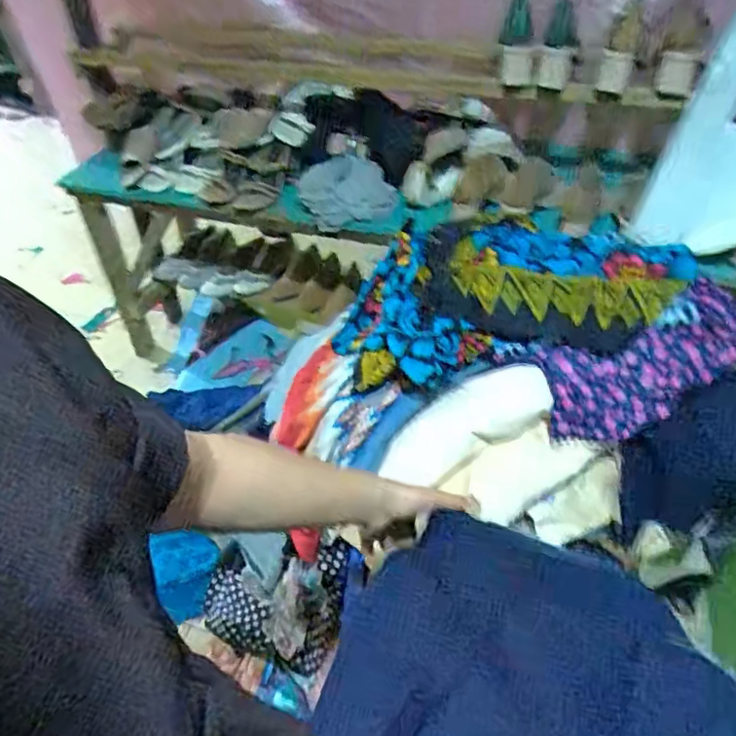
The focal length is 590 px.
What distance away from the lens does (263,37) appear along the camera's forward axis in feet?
4.094

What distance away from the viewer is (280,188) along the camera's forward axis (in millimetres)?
1250

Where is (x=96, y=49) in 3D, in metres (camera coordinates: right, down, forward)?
(-0.576, -0.678, 1.253)

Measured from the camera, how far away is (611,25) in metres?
1.090

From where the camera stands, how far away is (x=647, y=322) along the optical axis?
736 millimetres

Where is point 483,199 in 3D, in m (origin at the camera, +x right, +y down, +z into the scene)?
(0.243, -0.355, 1.240)

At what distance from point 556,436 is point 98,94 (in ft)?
3.925

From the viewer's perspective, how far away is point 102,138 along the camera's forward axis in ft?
4.332

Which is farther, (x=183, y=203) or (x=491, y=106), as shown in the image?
(x=183, y=203)

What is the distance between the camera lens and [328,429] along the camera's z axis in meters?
0.860

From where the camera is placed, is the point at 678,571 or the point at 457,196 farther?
the point at 457,196

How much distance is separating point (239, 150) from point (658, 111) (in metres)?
0.811

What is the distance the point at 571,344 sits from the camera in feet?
2.441

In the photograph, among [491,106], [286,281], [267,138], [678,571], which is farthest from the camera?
[286,281]

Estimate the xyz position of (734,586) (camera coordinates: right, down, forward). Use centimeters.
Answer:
(74.4, 44.3, 119.6)

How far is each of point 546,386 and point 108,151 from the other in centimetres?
110.2

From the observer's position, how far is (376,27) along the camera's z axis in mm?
1194

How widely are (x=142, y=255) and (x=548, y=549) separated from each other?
1.404 meters

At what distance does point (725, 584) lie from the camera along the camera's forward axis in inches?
47.34

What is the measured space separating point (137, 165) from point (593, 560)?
117.3cm

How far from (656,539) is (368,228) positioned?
0.752 meters

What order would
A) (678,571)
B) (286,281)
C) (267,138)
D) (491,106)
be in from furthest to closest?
(286,281)
(267,138)
(491,106)
(678,571)
